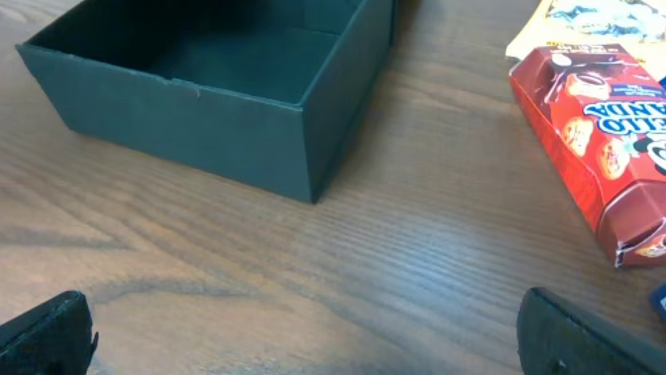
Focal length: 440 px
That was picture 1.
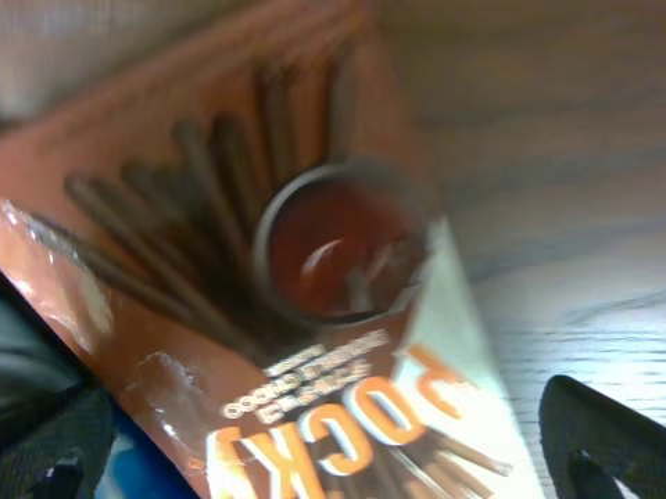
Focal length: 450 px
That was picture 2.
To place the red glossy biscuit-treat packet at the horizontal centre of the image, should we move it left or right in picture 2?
right
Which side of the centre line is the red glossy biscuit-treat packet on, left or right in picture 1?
right
